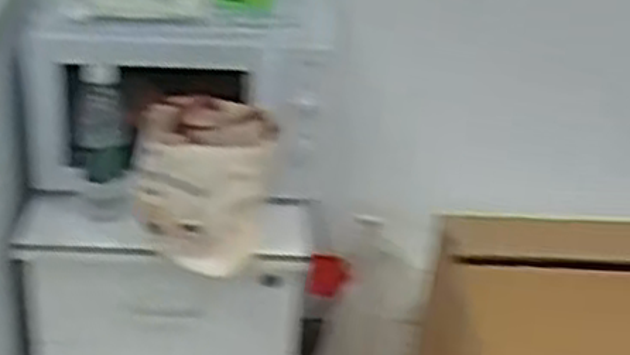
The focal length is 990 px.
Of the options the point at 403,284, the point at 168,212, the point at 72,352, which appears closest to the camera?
the point at 168,212

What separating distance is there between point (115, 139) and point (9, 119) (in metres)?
0.166

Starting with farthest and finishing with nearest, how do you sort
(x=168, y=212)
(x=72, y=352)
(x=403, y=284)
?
1. (x=403, y=284)
2. (x=72, y=352)
3. (x=168, y=212)

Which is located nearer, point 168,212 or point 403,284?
point 168,212

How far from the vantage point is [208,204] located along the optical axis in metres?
1.248

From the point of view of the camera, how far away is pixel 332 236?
163.4 cm

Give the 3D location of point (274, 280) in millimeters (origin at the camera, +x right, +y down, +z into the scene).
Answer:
(-56, 143, 1366)

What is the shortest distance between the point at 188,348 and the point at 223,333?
0.062m

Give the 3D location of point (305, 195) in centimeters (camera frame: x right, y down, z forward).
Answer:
(-1.4, 2.7, 145.0)

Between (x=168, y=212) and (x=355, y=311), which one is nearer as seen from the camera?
(x=168, y=212)

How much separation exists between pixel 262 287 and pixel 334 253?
34.2cm

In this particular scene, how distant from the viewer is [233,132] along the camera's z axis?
1283mm

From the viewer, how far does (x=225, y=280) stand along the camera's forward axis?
1.337m

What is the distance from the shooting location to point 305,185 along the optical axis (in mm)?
1440

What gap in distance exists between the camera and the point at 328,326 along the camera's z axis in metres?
1.823

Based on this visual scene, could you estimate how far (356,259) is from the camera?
1699mm

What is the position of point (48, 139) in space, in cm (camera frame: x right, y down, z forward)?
(-37.6, -5.4, 137.8)

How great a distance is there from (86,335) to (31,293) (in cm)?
10.1

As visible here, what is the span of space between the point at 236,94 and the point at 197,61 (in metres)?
0.070

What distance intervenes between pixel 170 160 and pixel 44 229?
0.990 feet

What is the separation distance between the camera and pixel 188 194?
1.242m

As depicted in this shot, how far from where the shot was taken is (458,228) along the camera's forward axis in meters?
1.407
